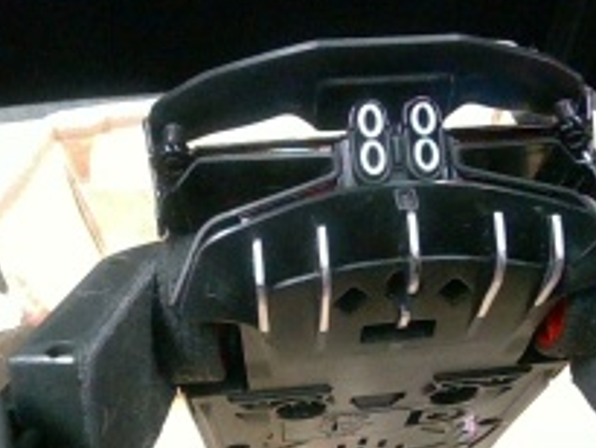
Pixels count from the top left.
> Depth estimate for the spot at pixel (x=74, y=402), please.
67 mm
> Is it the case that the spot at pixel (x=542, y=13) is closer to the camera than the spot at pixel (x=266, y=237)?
no
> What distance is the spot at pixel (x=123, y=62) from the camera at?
1317 mm
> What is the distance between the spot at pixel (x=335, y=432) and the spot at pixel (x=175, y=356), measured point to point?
42 mm
